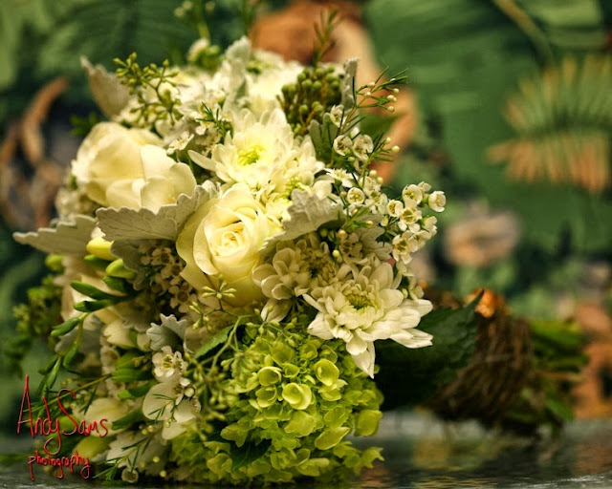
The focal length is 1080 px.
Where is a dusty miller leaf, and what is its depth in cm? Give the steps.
Location: (151, 219)
Edge pixels: (102, 231), (215, 192)
Size in the image = sqrt((215 - 102)**2 + (231 - 192)**2) = 120 px
Physical size ~ 6.3 cm
Depth = focal length * physical size / size in the image = 1080 * 6.3 / 120 = 56.7 cm
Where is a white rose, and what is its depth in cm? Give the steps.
Location: (129, 169)
Edge pixels: (77, 153), (193, 188)
Size in the image = sqrt((193 - 77)**2 + (188 - 153)**2) = 121 px
Physical size ~ 7.2 cm
Depth = focal length * physical size / size in the image = 1080 * 7.2 / 121 = 64.3 cm
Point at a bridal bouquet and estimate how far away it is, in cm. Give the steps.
Location: (230, 272)
Edge pixels: (192, 478), (269, 54)
Size in the image = sqrt((269 - 192)**2 + (478 - 54)**2) = 431 px
Physical size ~ 23.6 cm
Depth = focal length * physical size / size in the image = 1080 * 23.6 / 431 = 59.1 cm
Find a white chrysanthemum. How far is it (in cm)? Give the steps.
Location: (367, 313)
Edge pixels: (305, 298), (430, 335)
Size in the image = sqrt((430 - 305)**2 + (335 - 298)**2) = 130 px
Physical size ~ 6.9 cm
Depth = focal length * physical size / size in the image = 1080 * 6.9 / 130 = 57.3 cm
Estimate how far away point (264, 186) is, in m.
0.593
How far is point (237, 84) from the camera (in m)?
0.658
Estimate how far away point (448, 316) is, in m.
0.638
